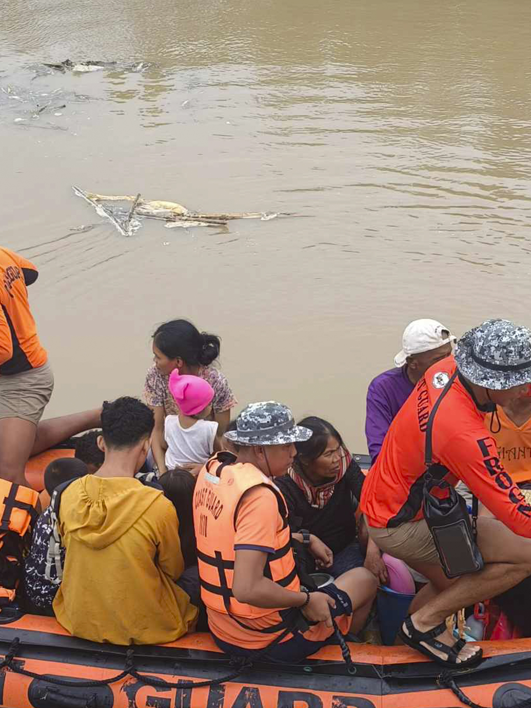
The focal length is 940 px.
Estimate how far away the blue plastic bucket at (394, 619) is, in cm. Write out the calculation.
Edge pixels: (395, 591), (383, 645)
True size ≈ 22.8 cm
Size in pixels = √((395 - 383)² + (645 - 591)²) = 55 px
Depth = focal length × true size / size in pixels = 940 × 22.8 / 55 = 389.7 cm
